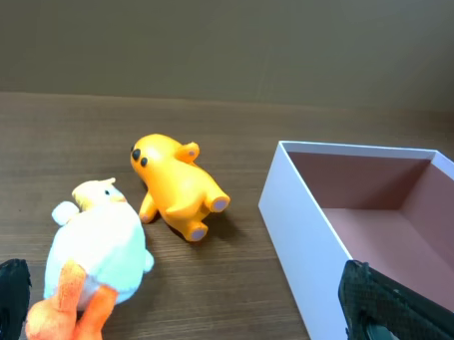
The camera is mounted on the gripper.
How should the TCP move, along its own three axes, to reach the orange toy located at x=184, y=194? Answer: left: 0.002 m, down: 0.092 m and forward: 0.192 m
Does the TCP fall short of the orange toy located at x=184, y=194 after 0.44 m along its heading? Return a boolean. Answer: false
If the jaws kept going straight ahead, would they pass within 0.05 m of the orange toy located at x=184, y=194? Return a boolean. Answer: false
